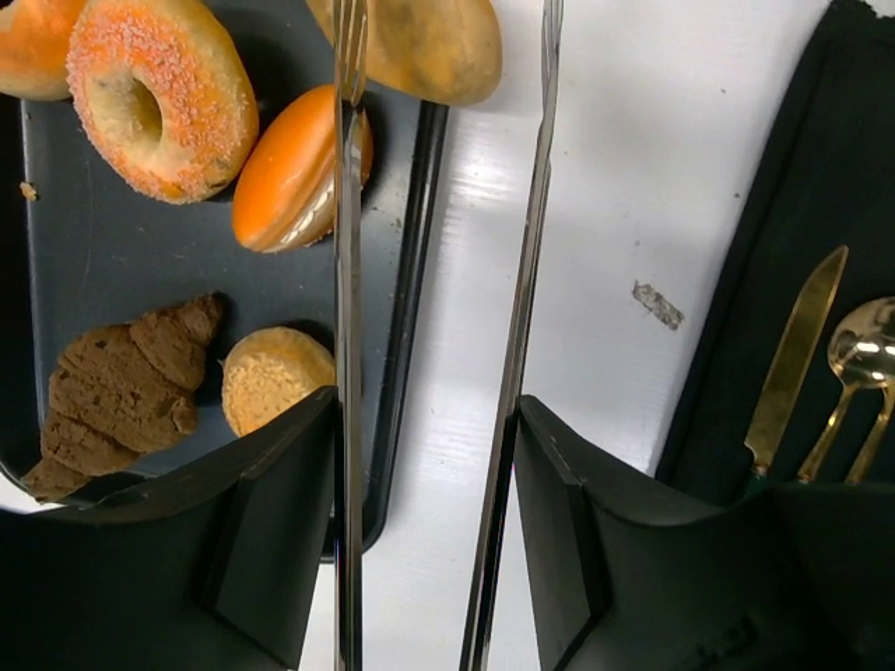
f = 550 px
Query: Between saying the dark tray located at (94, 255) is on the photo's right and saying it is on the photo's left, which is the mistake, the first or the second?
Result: The first.
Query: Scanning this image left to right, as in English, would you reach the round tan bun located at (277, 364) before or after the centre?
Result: Before.
